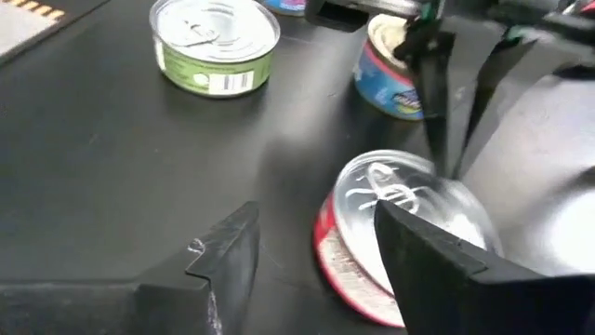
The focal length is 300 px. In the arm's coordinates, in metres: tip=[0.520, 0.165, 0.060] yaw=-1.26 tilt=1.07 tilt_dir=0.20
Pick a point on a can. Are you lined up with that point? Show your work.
Can: pixel (358, 221)
Going straight down, the gripper lands at: (293, 276)
Gap right in the picture: about 0.025 m
Gap up in the picture: about 0.015 m
Picture right, in the arm's axes = (cos(yaw), sin(yaw)) = (cos(-1.26), sin(-1.26)) = (0.306, -0.952)
Picture up, in the arm's axes = (-sin(yaw), cos(yaw)) = (0.952, 0.306)
Move = gap right * picture right + gap up * picture up = 0.025 * (0.306, -0.952) + 0.015 * (0.952, 0.306) = (0.022, -0.019) m
New position = tip + move = (0.520, 0.165) + (0.022, -0.019) = (0.542, 0.146) m
Distance to move = sqrt(0.022^2 + (-0.019)^2) = 0.029 m
Lined up (within 0.02 m)? 0.029 >= 0.02, so no
